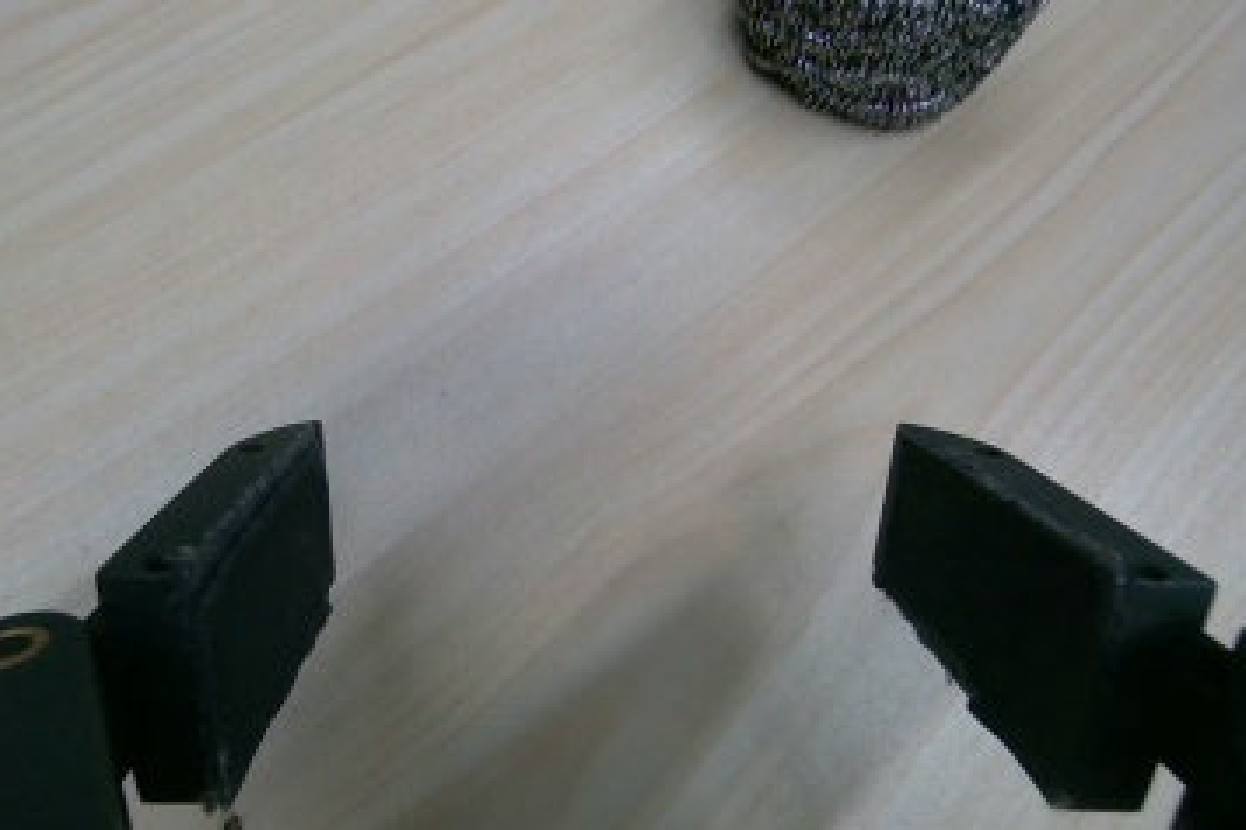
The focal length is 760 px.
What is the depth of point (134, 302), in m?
0.135
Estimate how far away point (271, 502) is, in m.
0.080
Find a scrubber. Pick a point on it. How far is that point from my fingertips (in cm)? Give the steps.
Where the fingertips would meet: pixel (604, 471), depth ≈ 11.4 cm
Scrubber: pixel (887, 57), depth ≈ 13.8 cm
Ahead = object depth − fingertip depth = 13.8 − 11.4 = 2.4 cm
Right of the fingertips ≈ 5.4 cm
Down from the fingertips ≈ -7.4 cm
Straight-line distance = √(ahead² + right² + down²) = √(2.4² + 5.4² + (-7.4)²) = 9.5 cm
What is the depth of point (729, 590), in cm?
12.3
